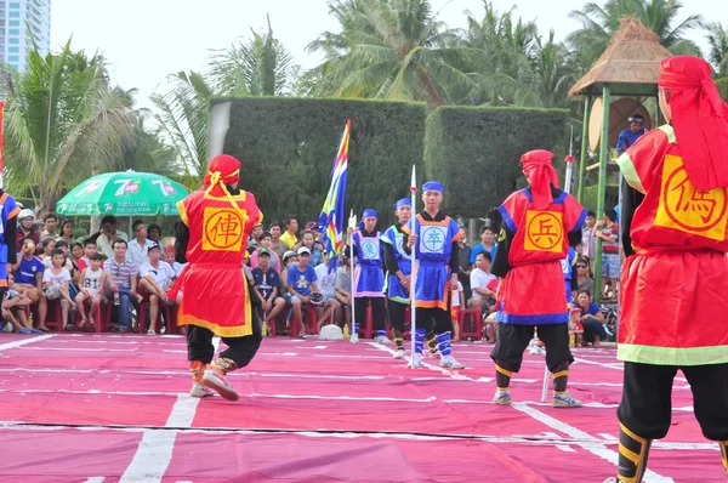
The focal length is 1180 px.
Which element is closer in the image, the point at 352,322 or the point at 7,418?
the point at 7,418

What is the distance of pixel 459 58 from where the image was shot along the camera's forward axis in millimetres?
43031

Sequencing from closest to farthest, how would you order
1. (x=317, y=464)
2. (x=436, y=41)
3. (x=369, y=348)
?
(x=317, y=464) < (x=369, y=348) < (x=436, y=41)

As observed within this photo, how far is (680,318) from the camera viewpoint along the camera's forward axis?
4754mm

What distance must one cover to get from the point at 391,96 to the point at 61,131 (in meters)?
13.0

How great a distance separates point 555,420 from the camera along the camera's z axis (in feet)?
25.3

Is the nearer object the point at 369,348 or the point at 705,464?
the point at 705,464

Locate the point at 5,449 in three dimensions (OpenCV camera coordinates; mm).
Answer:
(-1783, 1035, 5863)

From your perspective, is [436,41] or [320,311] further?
[436,41]

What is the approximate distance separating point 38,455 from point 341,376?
5264 mm

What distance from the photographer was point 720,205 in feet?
15.8

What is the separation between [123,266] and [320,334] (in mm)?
3193

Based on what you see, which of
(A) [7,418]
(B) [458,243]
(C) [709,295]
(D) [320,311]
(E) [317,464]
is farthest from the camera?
(D) [320,311]

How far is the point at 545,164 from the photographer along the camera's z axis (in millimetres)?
8594

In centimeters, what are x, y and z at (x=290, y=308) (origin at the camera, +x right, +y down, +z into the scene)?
(-116, 106, 1859)

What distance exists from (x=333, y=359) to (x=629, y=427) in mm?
8545

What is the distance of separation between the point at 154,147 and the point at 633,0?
2134 cm

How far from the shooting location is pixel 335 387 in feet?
31.7

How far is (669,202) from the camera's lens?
4797mm

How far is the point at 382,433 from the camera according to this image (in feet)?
22.1

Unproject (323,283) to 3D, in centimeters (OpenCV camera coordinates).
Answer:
(-65, 67, 1884)

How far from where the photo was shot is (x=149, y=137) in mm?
48094

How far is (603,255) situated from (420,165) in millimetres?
10827
